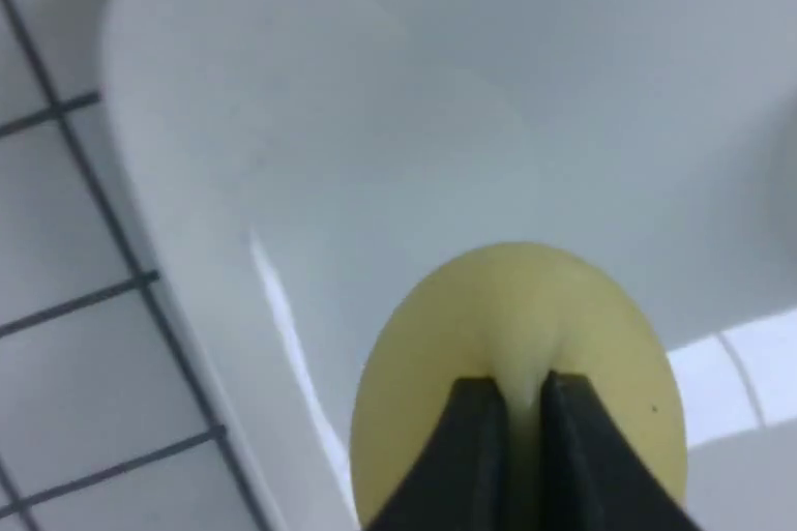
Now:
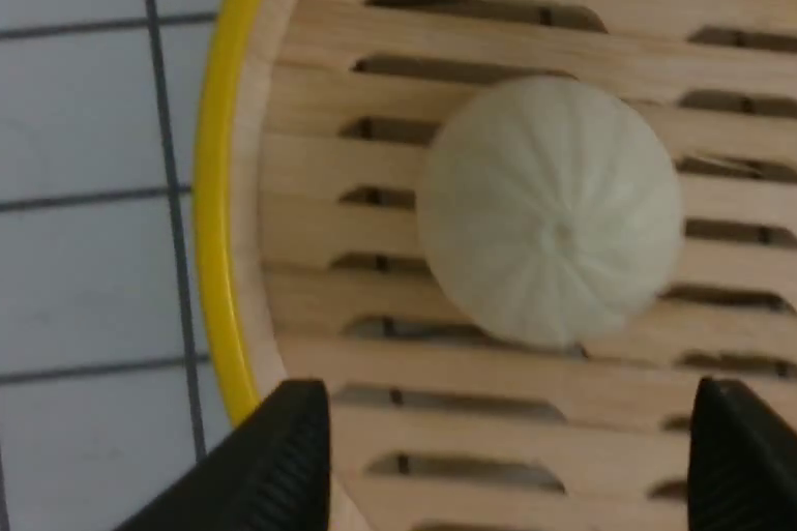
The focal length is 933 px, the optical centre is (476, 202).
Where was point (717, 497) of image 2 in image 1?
on the gripper
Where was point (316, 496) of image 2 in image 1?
on the gripper
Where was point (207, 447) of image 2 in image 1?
on the gripper
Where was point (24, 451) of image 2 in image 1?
out of view
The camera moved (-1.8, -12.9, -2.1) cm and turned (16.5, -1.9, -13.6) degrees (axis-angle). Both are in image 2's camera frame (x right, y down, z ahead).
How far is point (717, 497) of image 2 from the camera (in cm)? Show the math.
In image 1: it moves with the camera, so can't triangulate
Depth by eye ≈ 10.5 cm
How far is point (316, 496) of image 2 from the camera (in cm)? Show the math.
In image 1: it moves with the camera, so can't triangulate
Depth by eye ≈ 10.4 cm
